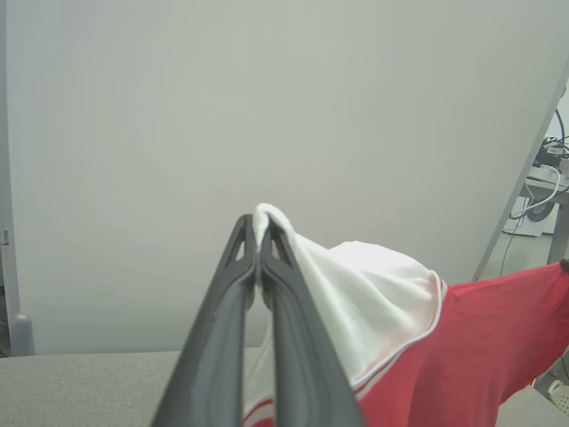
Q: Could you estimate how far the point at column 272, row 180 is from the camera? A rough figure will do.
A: I'd estimate 64 cm.
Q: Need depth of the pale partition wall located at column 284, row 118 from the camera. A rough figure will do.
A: Depth: 60 cm.
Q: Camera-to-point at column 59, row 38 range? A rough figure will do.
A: Depth: 44 cm.
